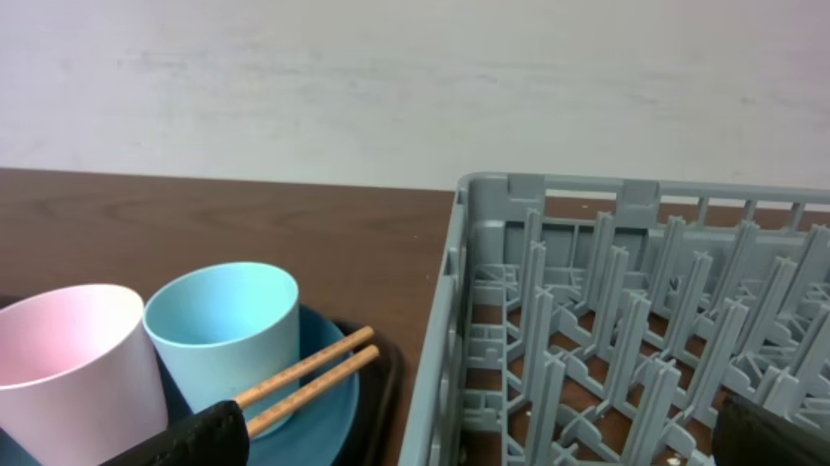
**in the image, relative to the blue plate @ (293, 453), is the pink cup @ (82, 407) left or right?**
left

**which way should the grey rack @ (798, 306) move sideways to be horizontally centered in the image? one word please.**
left

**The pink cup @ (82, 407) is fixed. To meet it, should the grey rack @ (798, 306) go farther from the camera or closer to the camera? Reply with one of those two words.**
closer

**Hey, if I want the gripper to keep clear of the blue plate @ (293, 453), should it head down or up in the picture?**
up

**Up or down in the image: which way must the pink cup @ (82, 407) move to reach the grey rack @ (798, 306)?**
up

